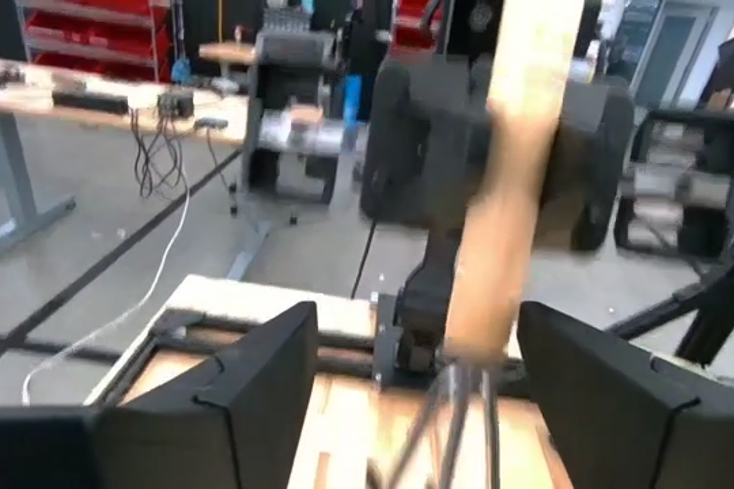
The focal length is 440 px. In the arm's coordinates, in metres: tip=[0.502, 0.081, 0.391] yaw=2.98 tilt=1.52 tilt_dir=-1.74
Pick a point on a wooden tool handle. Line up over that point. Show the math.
Wooden tool handle: pixel (538, 22)
Spot straight below the gripper: (422, 325)
Error right in the picture ≈ 0.015 m
Error up in the picture ≈ 0.010 m
Picture right, in the arm's axes = (cos(yaw), sin(yaw)) = (cos(2.98), sin(2.98)) = (-0.987, 0.161)
Picture up, in the arm's axes = (-sin(yaw), cos(yaw)) = (-0.161, -0.987)
Move = error right × picture right + error up × picture up = 0.015 × (-0.987, 0.161) + 0.010 × (-0.161, -0.987) = (-0.016, -0.007) m
Goal = tip + move = (0.502, 0.081) + (-0.016, -0.007) = (0.486, 0.074) m
Length of the move = √((-0.016)² + (-0.007)²) = 0.017 m
Lined up already (within 0.02 m)? 0.017 < 0.02, so yes
